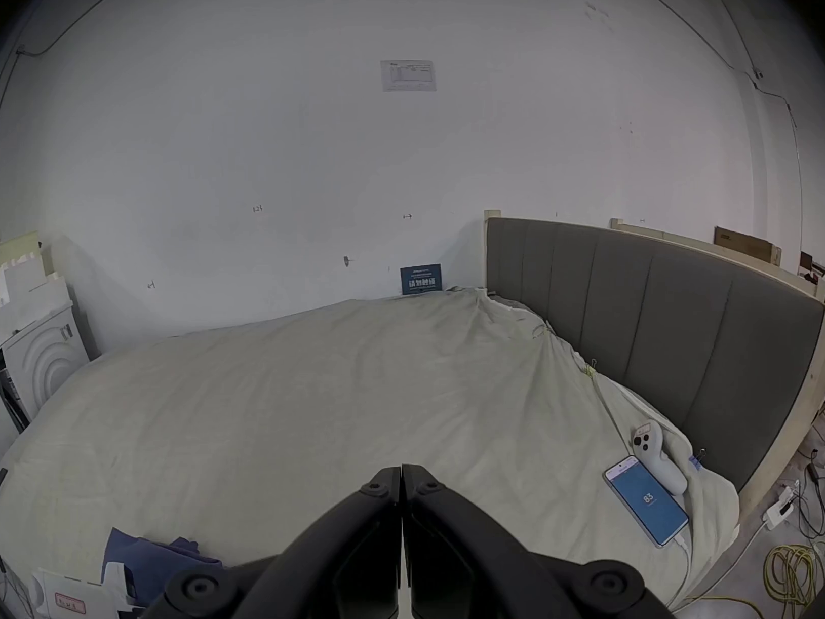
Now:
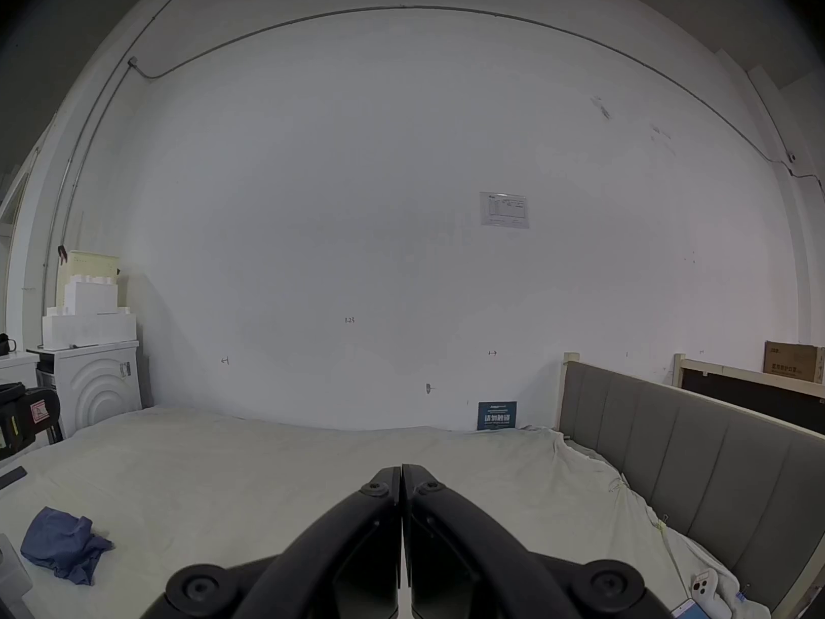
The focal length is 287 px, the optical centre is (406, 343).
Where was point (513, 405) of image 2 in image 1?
[437, 268]
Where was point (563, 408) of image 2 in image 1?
[488, 266]
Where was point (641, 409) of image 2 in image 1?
[559, 250]
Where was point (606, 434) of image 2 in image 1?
[528, 283]
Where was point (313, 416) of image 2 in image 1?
[241, 313]
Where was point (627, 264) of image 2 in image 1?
[552, 125]
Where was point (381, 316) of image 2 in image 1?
[287, 197]
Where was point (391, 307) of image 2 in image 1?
[296, 187]
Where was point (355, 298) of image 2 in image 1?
[259, 186]
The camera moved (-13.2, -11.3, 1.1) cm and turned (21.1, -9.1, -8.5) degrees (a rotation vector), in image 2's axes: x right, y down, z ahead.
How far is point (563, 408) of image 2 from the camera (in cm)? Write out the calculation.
In image 1: (488, 266)
Lens distortion: too large to triangulate
Estimated depth: about 106.6 cm
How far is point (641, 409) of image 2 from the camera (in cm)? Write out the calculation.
In image 1: (559, 250)
Lens distortion: too large to triangulate
Estimated depth: about 59.4 cm
